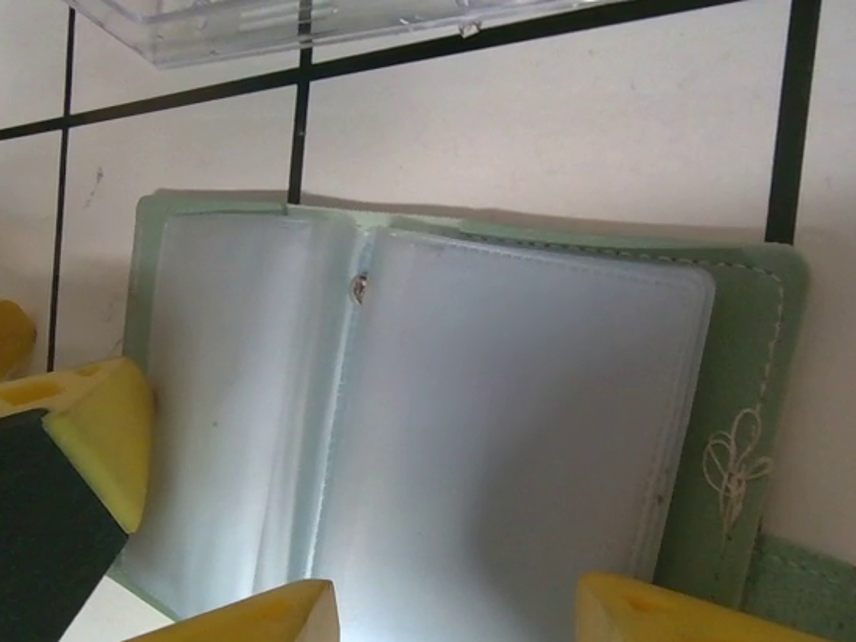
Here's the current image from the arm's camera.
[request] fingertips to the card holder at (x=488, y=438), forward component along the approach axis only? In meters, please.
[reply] 0.025 m
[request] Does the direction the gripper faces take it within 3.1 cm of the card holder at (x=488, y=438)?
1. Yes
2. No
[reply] 1.
